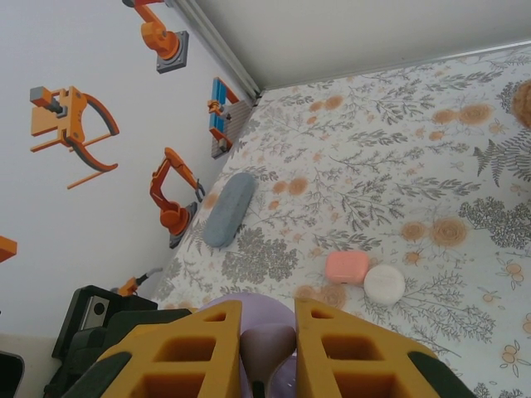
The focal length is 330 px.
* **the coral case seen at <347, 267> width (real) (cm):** 4
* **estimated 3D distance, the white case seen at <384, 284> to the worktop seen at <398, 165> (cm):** 20
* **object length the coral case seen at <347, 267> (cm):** 6
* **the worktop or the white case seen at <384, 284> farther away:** worktop
